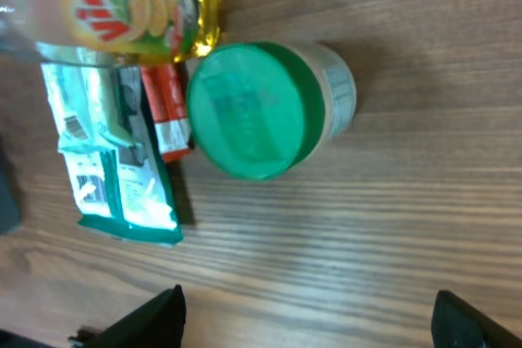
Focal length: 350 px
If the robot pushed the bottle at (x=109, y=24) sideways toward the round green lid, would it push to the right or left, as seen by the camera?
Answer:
right
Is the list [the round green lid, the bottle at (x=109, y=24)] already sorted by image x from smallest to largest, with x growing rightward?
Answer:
no
